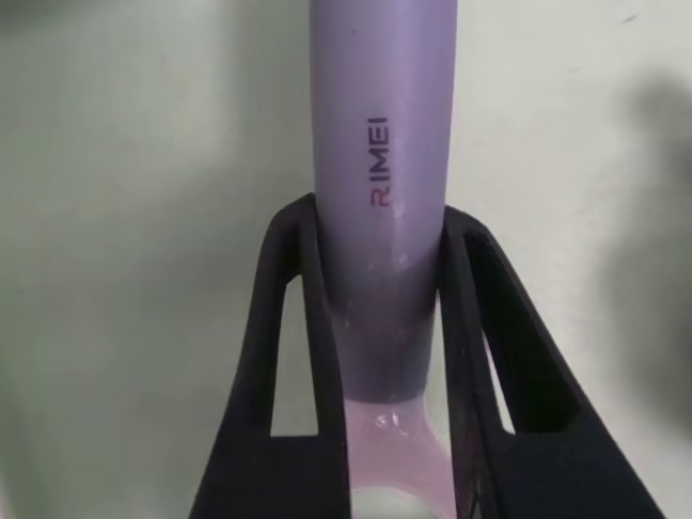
* **camera-to-spot at pixel (655,392) distance (cm):** 15.9
* **the spot at pixel (75,225) distance from the spot at pixel (18,309) (cm):** 2.3
* **peeler position in the image:** (383,74)
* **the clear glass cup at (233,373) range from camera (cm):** not in view
